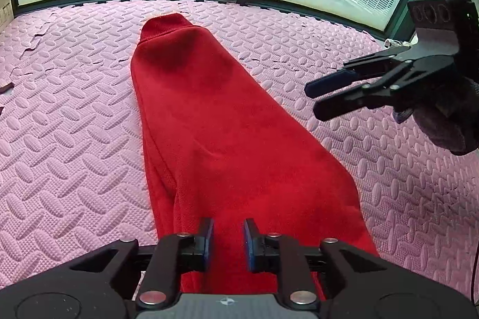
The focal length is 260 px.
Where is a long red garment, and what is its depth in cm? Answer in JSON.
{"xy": [226, 154], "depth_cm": 20.7}
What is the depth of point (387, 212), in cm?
24.4
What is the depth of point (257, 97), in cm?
25.0
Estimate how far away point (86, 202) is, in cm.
18.8
